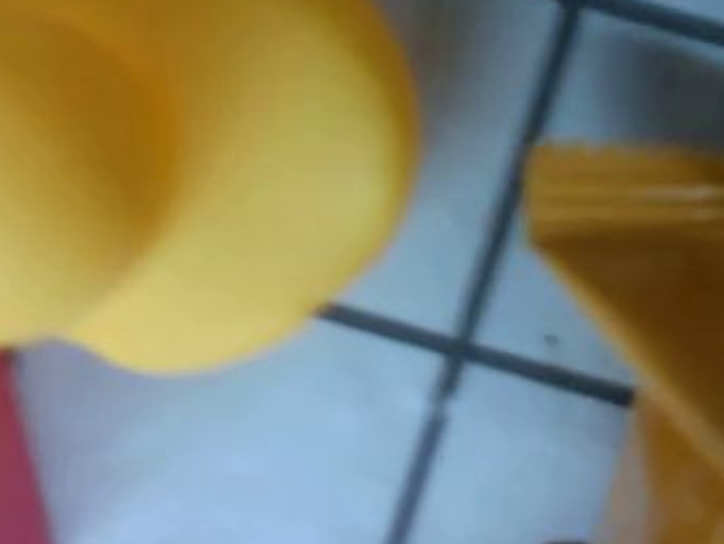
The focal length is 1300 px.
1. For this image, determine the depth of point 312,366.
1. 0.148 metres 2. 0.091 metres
1. 0.148 metres
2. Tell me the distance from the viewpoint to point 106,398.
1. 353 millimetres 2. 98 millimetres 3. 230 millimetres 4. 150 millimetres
4. 150 millimetres
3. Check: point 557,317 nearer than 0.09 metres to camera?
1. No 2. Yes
1. No
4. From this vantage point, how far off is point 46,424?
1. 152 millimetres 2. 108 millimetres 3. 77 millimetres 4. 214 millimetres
1. 152 millimetres
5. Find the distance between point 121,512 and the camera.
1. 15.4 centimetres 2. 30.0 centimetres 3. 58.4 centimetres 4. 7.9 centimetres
1. 15.4 centimetres
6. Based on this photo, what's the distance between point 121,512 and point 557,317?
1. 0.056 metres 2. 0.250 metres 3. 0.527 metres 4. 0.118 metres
1. 0.056 metres
